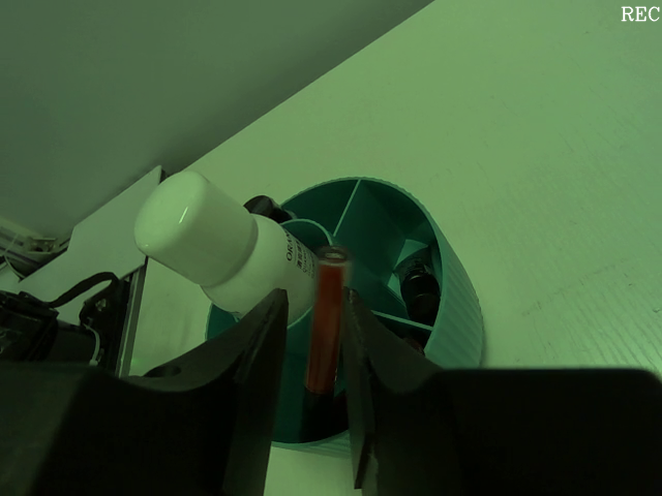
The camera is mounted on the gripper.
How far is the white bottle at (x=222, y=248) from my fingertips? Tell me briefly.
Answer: Close to 0.038 m.
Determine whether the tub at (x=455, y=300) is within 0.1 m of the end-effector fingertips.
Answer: yep
